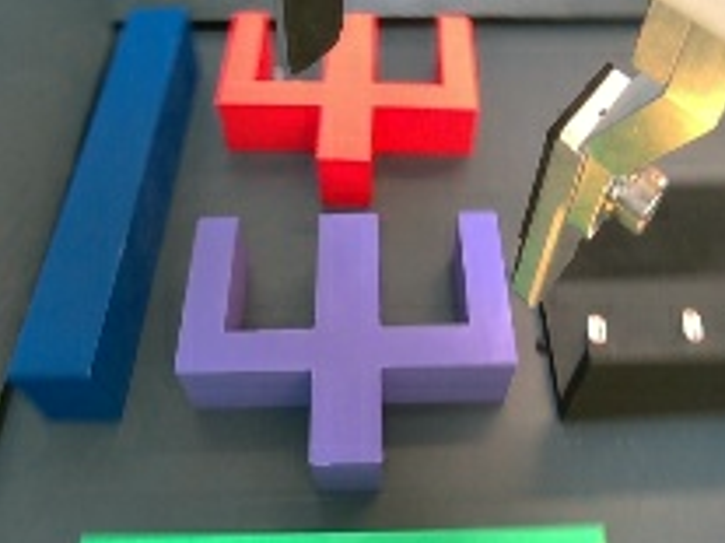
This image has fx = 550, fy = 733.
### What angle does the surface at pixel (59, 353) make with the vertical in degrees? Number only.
89

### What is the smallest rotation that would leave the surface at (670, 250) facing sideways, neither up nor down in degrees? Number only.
39

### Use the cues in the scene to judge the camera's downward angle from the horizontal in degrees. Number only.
56

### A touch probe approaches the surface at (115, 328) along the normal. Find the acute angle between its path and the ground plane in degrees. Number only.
0

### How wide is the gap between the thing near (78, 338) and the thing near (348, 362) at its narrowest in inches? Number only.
1.2

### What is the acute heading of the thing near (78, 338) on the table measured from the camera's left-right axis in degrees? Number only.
89

